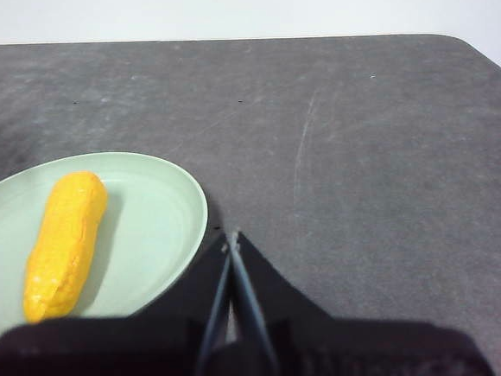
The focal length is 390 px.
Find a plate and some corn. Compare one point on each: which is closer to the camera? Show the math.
Plate: pixel (152, 226), depth ≈ 31.3 cm
Corn: pixel (58, 263), depth ≈ 24.3 cm
Comparison: 24.3 < 31.3
Answer: corn
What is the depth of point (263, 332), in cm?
7.7
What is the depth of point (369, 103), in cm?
49.2
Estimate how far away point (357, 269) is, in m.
0.275
